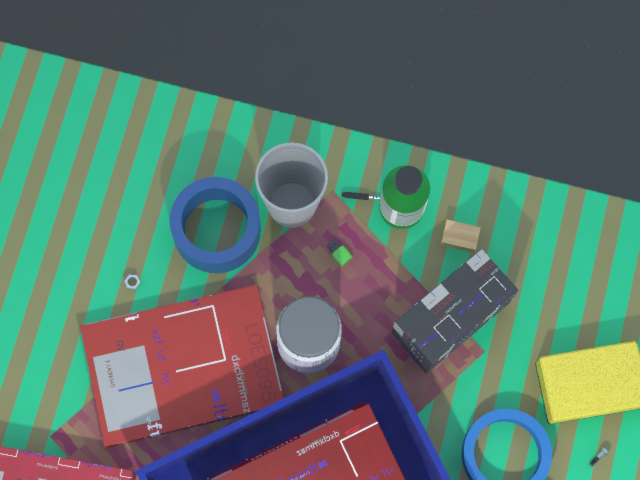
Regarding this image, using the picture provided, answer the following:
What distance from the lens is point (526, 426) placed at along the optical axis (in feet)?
5.226

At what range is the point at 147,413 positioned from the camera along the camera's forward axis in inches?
62.72

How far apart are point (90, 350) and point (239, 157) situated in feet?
0.949

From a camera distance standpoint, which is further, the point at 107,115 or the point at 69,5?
the point at 69,5

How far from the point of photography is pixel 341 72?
8.527 feet

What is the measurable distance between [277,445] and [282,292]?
0.628 ft

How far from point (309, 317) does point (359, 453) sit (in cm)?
15.5

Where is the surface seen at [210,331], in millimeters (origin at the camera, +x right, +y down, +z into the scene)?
(-125, 105, 1618)

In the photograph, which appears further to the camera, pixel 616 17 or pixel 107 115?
pixel 616 17

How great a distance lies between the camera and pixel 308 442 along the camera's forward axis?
1.511m

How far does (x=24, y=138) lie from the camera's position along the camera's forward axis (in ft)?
5.542

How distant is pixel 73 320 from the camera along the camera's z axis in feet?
5.363

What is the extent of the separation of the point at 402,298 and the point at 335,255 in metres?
0.093

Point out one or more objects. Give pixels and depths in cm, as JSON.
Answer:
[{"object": "jar", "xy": [308, 334], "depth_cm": 152.5}, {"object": "bottle", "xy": [404, 196], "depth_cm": 157.4}]

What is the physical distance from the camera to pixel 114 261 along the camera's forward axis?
5.422 feet

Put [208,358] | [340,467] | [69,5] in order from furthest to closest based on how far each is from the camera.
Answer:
[69,5] > [208,358] > [340,467]

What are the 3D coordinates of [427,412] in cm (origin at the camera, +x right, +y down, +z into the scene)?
(12.3, 19.7, 161.3)

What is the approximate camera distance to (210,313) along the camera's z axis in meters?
1.623
